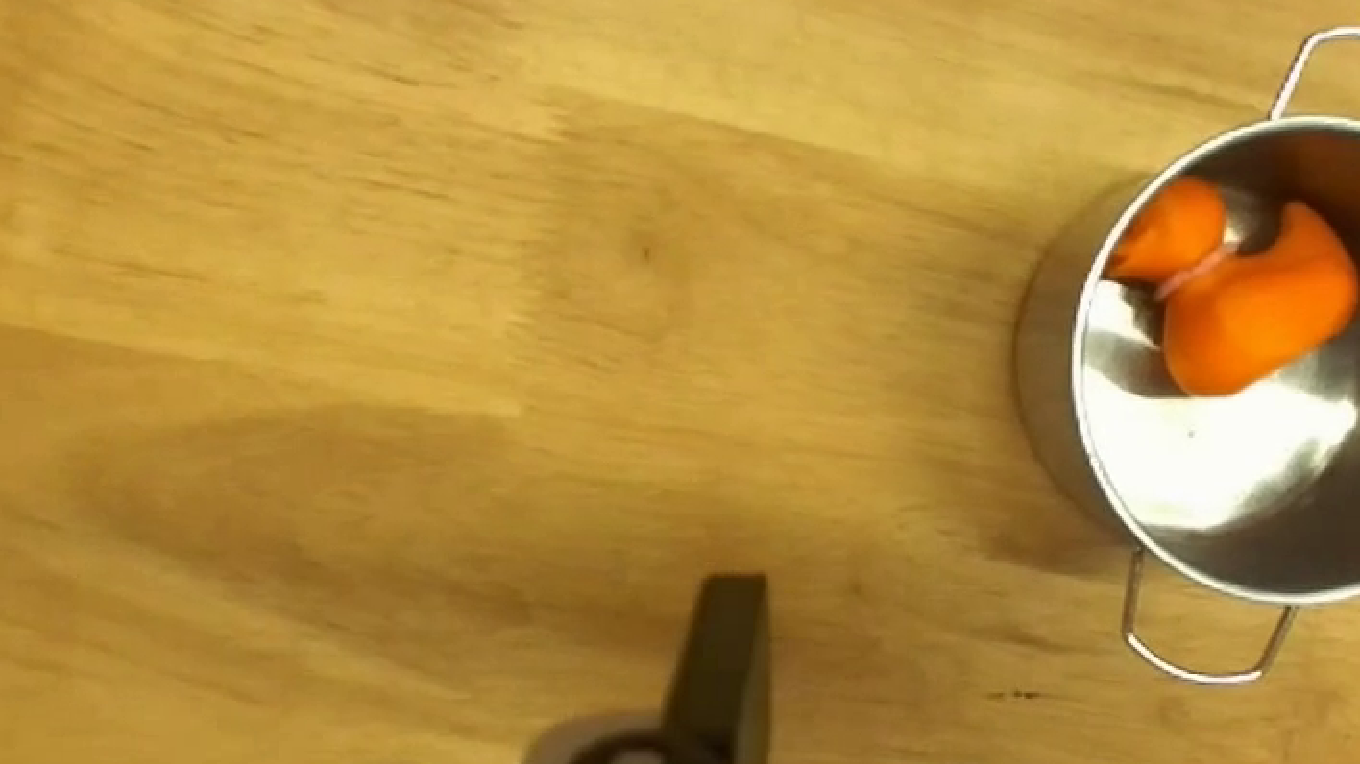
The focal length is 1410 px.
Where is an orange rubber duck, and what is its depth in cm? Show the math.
Position in the image: (1255, 304)
Opposite edges: (1175, 179), (1289, 362)
Apparent span = sqrt((1289 - 1175)^2 + (362 - 179)^2) = 216 px
True span ≈ 4.9 cm
Distance = focal length * true span / apparent span = 1410 * 4.9 / 216 = 32.0 cm
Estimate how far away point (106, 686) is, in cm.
31.9
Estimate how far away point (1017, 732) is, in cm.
34.8
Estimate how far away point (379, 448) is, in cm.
32.1
